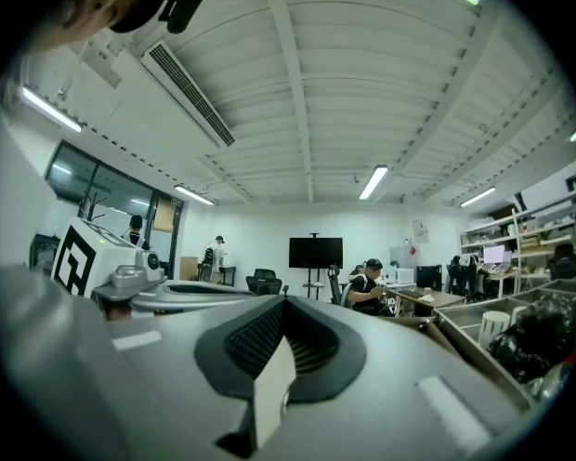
The spot at x=317, y=308 is at a depth of 9.4 cm.
The spot at x=335, y=342 is at a depth of 6.0 cm.
The spot at x=208, y=316 is at a depth of 7.0 cm.
